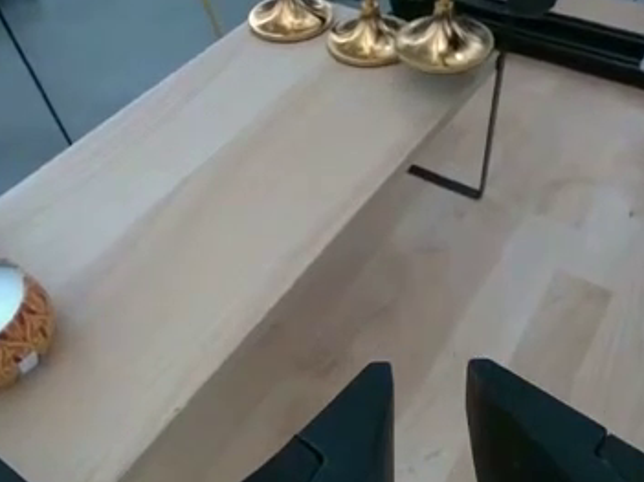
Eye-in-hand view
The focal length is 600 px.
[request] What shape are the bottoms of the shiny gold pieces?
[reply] Round, with flared, rippled sides
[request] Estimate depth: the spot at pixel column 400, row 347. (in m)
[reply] approx. 0.448 m
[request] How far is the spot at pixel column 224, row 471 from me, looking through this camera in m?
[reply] approx. 0.398 m
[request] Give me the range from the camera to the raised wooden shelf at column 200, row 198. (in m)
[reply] approx. 0.361 m
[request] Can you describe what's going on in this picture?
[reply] A dark two-fingered gripper reaches in over a pale wooden surface, with nothing between its fingers. A raised wooden board runs diagonally across the view, with shiny gold bases at its far end and a round, woven-looking orange-brown item at the left edge. Grey panels are visible in the upper left corner.
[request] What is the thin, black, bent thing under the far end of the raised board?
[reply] A metal shelf leg or support
